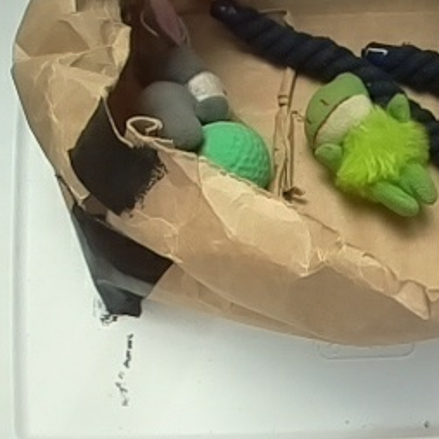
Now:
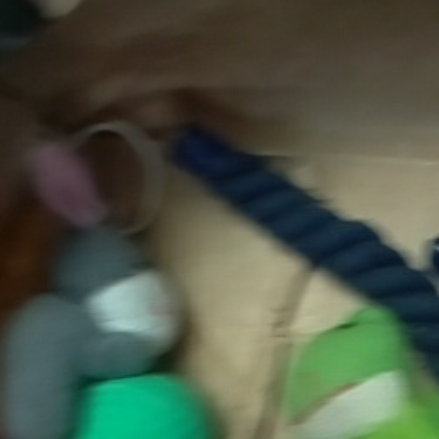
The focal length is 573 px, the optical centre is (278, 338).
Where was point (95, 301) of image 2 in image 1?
[191, 82]
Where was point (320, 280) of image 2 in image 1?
[304, 81]
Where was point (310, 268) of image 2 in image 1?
[296, 76]
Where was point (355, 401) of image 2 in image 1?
[348, 110]
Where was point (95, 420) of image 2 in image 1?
[208, 138]
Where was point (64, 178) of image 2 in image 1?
[168, 11]
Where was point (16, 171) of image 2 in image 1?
[139, 8]
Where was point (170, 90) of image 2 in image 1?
out of view
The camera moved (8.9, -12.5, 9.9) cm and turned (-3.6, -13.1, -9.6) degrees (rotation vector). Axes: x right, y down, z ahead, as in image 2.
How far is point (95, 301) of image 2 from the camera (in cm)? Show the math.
Match in image 1: (191, 82)
Lens distortion: too large to triangulate
Depth by eye ≈ 15.2 cm
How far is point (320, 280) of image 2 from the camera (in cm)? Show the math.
Match in image 1: (304, 81)
Lens distortion: small
With the camera's turn undone = (304, 81) rotated by (3.6, 13.1, 9.6) degrees = (492, 43)
Shift in y = 43 - 280 = -237 px
Pixels from centre = 43 - 338 = -295 px
Depth = (focal length * move down - pixels from centre * move ahead) / shift = (573 * (-12.5) - (-295) * 9.9) / (-237) = (-7162.5 - (-2920.5)) / (-237) = -4242 / (-237) = 17.9 cm
